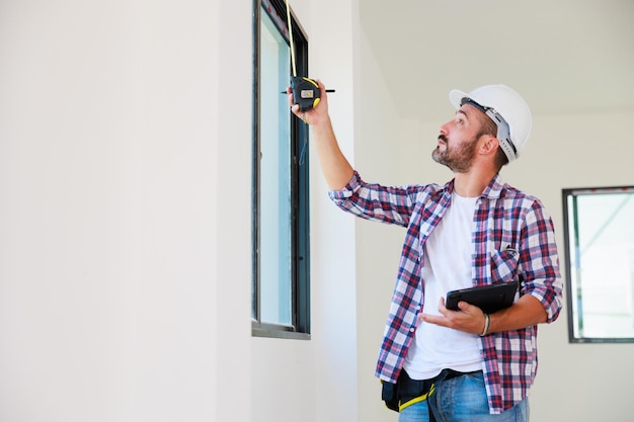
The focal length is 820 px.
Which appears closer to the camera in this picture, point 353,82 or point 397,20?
point 353,82

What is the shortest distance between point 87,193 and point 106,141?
112 millimetres

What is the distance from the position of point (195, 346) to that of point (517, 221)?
1.01 meters

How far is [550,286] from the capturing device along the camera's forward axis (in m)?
2.11

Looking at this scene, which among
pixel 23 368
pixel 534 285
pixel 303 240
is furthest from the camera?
pixel 303 240

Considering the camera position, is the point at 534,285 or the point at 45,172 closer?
the point at 45,172

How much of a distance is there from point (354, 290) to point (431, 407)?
1305mm

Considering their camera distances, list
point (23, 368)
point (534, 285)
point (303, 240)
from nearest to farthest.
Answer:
1. point (23, 368)
2. point (534, 285)
3. point (303, 240)

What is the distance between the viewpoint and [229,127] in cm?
167

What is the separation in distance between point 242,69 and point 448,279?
818 mm

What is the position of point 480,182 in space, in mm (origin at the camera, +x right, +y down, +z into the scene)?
(462, -80, 2318)

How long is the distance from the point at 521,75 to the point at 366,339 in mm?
2924

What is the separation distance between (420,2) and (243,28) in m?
3.08

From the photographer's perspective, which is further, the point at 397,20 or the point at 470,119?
the point at 397,20

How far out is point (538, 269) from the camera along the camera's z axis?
7.00 ft

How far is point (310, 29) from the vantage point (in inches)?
140

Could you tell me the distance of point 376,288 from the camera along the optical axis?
5023 mm

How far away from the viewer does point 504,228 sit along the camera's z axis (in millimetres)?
2170

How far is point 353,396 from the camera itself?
128 inches

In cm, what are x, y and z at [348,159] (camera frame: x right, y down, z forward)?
(13, -22, 346)

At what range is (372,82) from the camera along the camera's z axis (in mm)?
5250

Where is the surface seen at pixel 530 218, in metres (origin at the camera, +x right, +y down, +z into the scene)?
(0.56, 0.02, 2.17)

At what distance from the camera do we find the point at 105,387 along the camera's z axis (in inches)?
60.6
